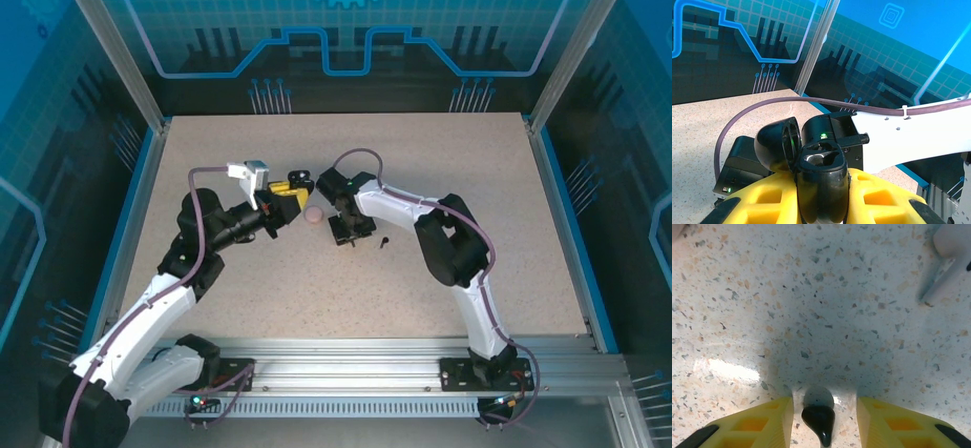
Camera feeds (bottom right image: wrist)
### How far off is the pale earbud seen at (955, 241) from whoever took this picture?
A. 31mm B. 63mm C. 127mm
B. 63mm

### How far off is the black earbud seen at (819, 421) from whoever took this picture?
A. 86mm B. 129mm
A. 86mm

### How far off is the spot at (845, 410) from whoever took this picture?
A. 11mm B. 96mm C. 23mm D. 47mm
B. 96mm

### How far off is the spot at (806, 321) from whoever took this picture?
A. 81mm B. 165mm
A. 81mm

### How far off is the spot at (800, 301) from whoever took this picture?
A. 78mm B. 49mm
A. 78mm

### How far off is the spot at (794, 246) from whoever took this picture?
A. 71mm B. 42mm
A. 71mm

